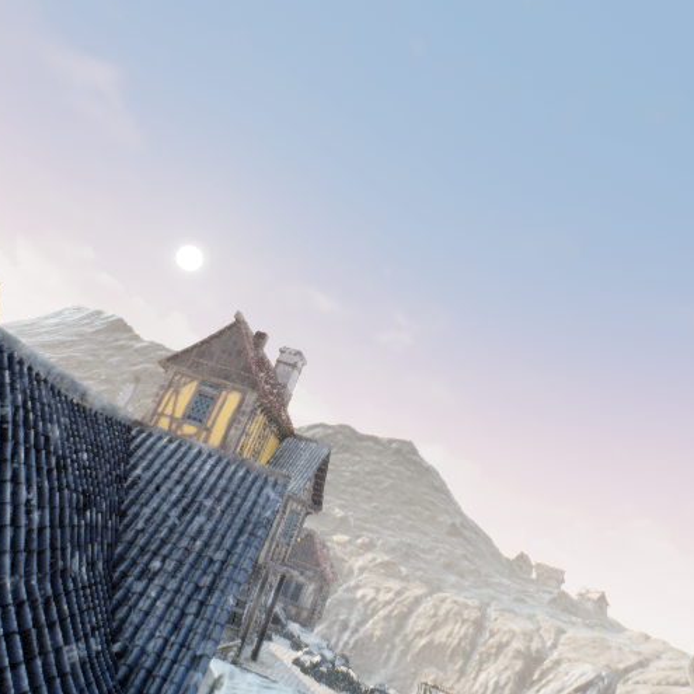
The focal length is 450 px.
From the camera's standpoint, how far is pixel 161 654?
5.47 m

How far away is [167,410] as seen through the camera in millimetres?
18620

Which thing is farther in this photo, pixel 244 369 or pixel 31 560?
pixel 244 369

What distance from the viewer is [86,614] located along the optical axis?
4.96m

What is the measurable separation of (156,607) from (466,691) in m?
58.7

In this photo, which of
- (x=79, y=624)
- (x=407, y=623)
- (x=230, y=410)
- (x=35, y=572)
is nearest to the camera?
(x=35, y=572)

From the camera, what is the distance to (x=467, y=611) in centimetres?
6564

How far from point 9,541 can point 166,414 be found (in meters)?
15.1

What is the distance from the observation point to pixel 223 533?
7.01 metres

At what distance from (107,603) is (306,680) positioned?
19.3 meters

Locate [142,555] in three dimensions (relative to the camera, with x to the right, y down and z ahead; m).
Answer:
(-2.84, 2.94, 6.45)

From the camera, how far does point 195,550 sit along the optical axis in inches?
263

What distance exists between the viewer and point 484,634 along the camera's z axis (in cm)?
6226

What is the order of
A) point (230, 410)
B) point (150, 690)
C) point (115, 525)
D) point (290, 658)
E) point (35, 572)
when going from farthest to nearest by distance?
point (290, 658)
point (230, 410)
point (115, 525)
point (150, 690)
point (35, 572)

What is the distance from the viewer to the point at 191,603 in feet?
19.9

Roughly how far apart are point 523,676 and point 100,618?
212ft

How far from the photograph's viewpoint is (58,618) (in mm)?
4541

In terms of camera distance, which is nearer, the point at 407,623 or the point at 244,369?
the point at 244,369

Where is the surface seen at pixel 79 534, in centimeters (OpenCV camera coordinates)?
(-310, 220, 540)

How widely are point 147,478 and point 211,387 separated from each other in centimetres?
1170

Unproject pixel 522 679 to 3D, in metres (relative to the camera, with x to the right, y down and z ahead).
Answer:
(20.74, 39.29, 52.86)

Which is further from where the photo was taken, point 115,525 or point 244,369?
point 244,369

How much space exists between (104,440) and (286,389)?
1913 cm
